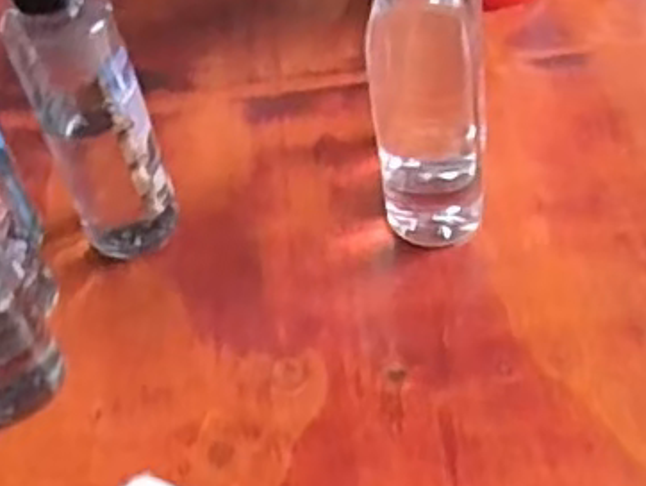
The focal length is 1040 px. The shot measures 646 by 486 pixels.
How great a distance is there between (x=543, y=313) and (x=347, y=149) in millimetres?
178

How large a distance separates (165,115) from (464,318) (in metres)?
0.261

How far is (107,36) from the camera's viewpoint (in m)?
0.526

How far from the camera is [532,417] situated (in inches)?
19.43

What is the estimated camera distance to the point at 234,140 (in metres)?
0.669

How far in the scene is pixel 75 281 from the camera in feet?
1.988

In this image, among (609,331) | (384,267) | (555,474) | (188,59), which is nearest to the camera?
(555,474)

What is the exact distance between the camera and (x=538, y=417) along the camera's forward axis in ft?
1.616

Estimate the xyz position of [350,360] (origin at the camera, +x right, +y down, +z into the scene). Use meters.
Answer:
(0.014, 0.060, 0.533)

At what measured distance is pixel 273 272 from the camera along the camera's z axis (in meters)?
0.583

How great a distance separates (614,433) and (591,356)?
0.046 meters

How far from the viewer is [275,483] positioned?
0.491 meters

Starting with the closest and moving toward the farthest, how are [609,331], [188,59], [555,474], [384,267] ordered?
[555,474]
[609,331]
[384,267]
[188,59]

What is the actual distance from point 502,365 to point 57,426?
0.738 feet

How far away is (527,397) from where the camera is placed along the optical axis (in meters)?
0.502

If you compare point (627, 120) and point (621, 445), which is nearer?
point (621, 445)

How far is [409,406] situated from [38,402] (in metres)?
0.190

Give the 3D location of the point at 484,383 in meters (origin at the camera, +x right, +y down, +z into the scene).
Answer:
(0.080, 0.070, 0.510)

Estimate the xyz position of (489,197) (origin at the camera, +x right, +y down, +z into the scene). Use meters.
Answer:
(0.097, -0.026, 0.598)

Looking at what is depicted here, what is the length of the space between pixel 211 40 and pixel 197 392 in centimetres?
30.2

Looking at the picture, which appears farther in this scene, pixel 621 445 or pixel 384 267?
pixel 384 267

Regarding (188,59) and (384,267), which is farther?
(188,59)

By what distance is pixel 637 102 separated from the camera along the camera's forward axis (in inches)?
25.21
